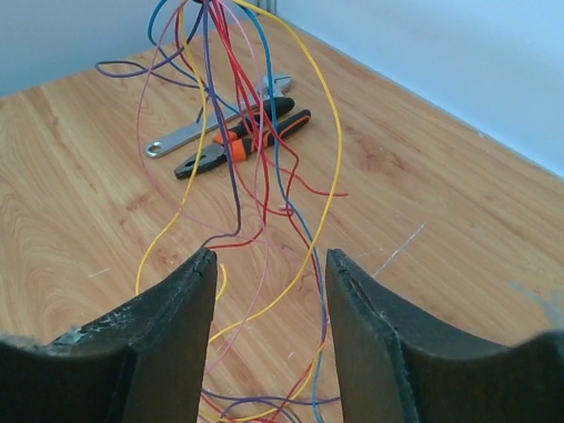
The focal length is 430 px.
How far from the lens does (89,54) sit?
2.292 feet

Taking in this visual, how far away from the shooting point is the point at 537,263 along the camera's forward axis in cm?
43.5

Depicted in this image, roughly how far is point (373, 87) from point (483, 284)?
1.165ft

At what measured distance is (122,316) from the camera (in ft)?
0.285

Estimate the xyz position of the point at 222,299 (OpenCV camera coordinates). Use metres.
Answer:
(-0.055, 0.081, 0.400)

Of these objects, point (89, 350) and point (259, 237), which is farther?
point (259, 237)

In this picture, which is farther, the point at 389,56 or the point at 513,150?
the point at 389,56

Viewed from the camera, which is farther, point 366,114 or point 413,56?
point 413,56

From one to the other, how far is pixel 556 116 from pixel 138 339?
58.6 centimetres

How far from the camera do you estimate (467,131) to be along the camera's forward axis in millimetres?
582

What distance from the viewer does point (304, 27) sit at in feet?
2.674

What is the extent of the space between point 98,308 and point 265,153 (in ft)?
0.864

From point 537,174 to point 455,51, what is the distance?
0.198 m

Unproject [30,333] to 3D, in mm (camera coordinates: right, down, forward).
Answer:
(-219, 106, 371)

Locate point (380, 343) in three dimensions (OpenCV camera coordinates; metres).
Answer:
(0.017, 0.023, 0.075)

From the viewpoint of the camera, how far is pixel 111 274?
41.5 centimetres

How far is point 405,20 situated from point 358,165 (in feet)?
0.851

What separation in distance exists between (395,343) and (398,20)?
0.662 metres

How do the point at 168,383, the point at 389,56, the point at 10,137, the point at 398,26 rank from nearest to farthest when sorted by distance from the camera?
the point at 168,383 → the point at 10,137 → the point at 398,26 → the point at 389,56

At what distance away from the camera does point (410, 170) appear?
0.527 m

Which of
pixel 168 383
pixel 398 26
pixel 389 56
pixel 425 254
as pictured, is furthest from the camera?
pixel 389 56

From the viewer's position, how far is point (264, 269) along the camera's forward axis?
0.423 meters

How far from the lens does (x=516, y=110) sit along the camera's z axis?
21.82 inches
